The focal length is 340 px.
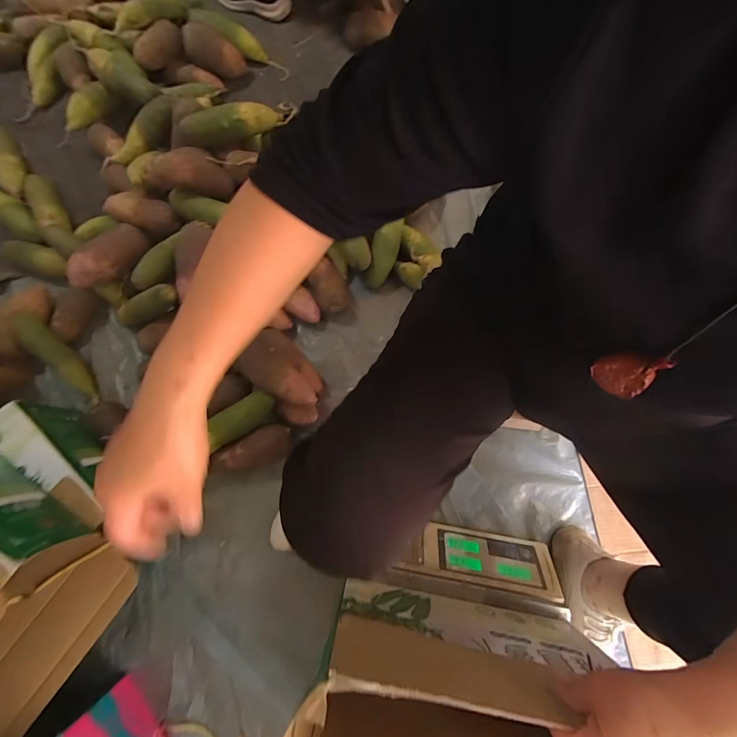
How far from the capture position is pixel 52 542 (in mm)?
450

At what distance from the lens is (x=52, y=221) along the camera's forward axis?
753 mm

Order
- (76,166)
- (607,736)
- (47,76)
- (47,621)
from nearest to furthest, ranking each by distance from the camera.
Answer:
1. (607,736)
2. (47,621)
3. (76,166)
4. (47,76)

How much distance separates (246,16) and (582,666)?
1573 millimetres

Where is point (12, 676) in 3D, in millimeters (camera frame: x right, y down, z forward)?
(-520, 449, 499)

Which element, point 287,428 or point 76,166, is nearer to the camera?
point 287,428

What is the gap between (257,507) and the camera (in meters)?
0.685

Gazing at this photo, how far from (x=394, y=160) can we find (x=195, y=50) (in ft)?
3.487

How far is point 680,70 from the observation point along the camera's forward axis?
11.9 cm

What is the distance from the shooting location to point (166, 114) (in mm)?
781

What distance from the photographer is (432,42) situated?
16.0 cm

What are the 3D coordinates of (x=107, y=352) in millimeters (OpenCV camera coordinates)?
(-574, -36, 752)

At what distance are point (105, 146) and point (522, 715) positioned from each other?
123.6 centimetres

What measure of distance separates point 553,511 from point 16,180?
4.574 ft

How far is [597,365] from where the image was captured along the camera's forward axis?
261 millimetres

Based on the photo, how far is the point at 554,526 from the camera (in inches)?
25.91

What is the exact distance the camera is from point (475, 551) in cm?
61.4

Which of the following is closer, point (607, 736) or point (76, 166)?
point (607, 736)

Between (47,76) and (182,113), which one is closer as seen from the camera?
(182,113)

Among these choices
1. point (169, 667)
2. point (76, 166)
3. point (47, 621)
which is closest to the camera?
point (47, 621)

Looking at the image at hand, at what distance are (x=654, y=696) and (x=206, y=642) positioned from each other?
25.17 inches

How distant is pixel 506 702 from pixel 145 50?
4.422 ft

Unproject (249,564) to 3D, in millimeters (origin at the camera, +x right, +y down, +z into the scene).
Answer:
(-229, 376, 657)
